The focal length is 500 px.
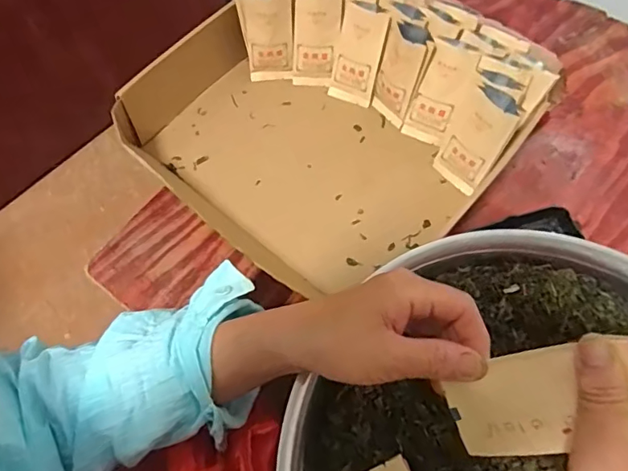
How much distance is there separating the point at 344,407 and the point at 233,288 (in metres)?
0.12

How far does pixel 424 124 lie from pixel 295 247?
0.638 feet

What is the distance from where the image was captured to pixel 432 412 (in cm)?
37.7

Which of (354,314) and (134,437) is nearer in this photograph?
(354,314)

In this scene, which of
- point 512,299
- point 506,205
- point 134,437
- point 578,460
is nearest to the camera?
point 578,460

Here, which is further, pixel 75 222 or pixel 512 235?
pixel 75 222

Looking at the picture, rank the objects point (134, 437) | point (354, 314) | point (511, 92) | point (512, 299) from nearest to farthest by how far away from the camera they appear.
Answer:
point (354, 314)
point (134, 437)
point (512, 299)
point (511, 92)

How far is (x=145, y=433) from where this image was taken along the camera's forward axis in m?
0.34

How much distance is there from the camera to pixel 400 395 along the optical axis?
15.19 inches

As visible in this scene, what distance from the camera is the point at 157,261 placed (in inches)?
19.38

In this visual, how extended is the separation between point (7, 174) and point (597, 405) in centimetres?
109.1

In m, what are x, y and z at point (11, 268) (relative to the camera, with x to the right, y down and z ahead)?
(-0.634, 0.068, 1.022)

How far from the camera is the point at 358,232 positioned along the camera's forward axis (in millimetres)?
510

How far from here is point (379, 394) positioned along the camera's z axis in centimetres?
38.7

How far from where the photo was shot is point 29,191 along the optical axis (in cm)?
107.6

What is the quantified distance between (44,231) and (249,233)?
2.462 ft

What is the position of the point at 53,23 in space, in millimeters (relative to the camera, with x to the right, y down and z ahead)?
(-468, -381, 849)

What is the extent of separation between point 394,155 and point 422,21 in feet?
0.45

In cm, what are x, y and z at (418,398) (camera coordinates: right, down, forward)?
(7.5, 11.7, 38.2)

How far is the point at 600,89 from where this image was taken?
1.919 ft

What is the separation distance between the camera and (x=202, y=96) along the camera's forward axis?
1.881 ft

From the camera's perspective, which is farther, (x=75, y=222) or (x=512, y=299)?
(x=75, y=222)

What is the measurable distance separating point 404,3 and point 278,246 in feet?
0.92
